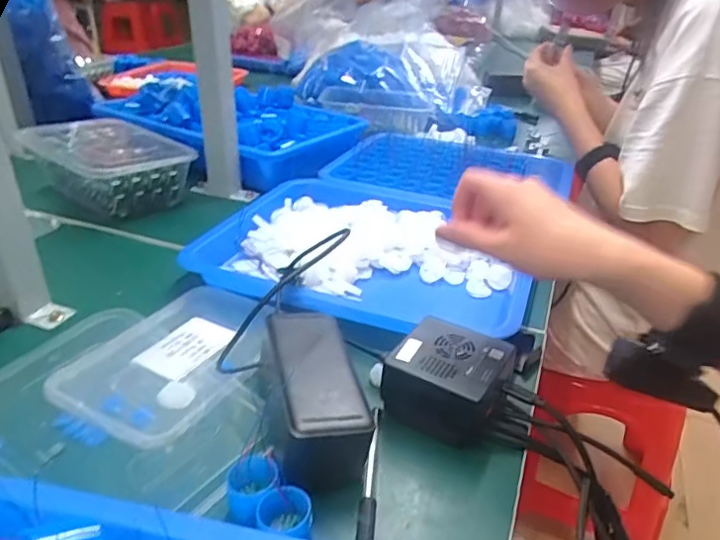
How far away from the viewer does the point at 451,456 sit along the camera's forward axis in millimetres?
382

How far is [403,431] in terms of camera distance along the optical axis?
39.9cm

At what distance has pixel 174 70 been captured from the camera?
123.8 cm

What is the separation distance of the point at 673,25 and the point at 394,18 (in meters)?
0.811

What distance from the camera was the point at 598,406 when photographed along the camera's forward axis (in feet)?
3.213

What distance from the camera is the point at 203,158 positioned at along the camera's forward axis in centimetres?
74.9

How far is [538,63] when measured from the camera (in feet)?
2.672

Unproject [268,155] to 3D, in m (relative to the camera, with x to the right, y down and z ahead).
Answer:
(-0.118, -0.149, 0.739)

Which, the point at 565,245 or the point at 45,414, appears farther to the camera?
the point at 45,414

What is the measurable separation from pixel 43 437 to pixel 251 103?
65.2cm

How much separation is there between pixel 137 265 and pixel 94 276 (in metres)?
0.049

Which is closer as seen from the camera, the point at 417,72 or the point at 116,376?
the point at 116,376

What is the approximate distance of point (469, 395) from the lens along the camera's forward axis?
36.4 centimetres

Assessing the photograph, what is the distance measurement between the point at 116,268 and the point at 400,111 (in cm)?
57.3

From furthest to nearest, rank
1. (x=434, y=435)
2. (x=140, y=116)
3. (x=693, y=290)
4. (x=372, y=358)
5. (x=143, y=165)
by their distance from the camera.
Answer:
(x=140, y=116), (x=143, y=165), (x=372, y=358), (x=434, y=435), (x=693, y=290)

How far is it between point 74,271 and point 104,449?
1.058 ft

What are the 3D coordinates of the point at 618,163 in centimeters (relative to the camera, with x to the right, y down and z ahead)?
(35.7, -14.7, 74.1)

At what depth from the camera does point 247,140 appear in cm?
74.5

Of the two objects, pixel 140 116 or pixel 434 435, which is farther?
pixel 140 116

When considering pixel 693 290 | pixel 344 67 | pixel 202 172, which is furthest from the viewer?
pixel 344 67

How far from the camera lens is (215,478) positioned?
0.349m

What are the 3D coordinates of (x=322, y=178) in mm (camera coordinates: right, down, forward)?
(-48, -120, 735)

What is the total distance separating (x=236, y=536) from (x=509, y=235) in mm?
239
